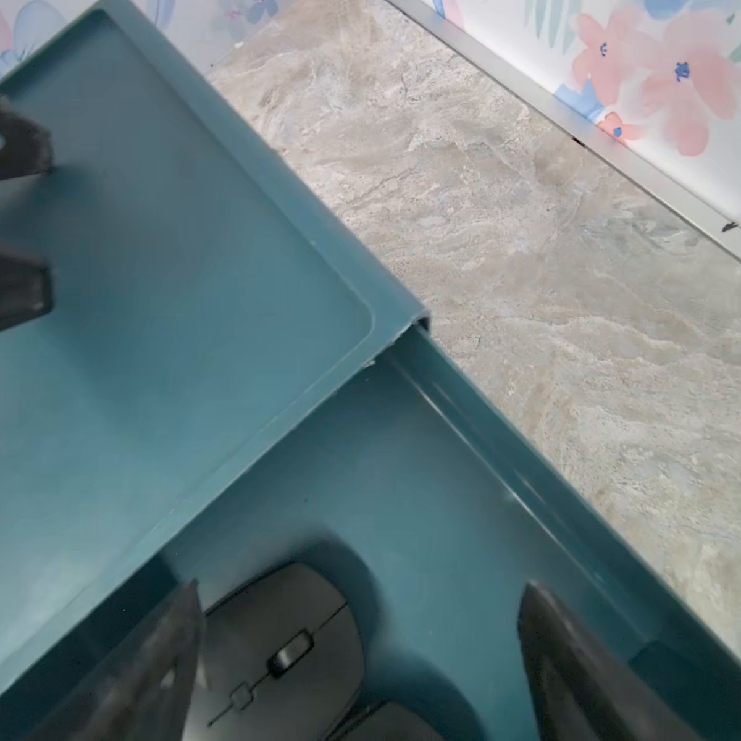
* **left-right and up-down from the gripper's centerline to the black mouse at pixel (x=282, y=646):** left by 3.4 cm, down by 6.8 cm
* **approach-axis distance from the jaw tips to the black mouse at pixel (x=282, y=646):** 3.4 cm
